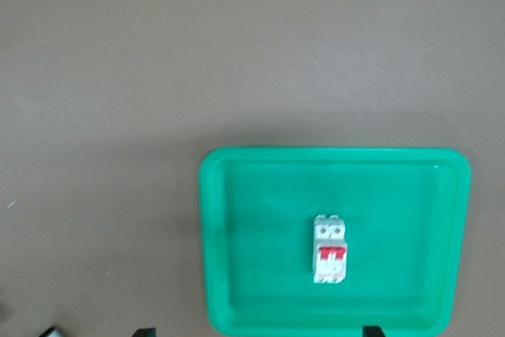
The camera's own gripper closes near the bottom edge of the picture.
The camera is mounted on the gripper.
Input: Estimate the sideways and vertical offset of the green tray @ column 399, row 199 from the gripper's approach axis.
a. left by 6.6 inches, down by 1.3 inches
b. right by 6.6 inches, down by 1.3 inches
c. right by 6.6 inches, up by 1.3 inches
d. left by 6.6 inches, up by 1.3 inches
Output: c
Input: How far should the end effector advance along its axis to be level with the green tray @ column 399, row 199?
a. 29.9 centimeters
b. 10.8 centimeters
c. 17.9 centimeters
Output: a
